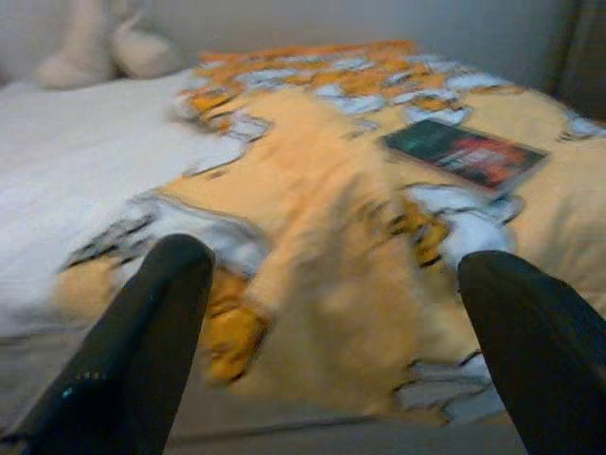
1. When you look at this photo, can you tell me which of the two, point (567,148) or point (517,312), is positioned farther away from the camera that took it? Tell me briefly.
That's point (567,148).
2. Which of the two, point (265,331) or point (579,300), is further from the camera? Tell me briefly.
Point (265,331) is the farther one.
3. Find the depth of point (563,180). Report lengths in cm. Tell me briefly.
I'd say 48.7 centimeters.
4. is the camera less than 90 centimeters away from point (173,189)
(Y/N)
Y
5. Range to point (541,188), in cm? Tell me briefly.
The depth is 48.2 centimeters.
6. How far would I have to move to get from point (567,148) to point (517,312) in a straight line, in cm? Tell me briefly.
Roughly 59.5 centimeters in a straight line.
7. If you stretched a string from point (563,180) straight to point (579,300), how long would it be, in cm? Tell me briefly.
Approximately 50.3 centimeters.
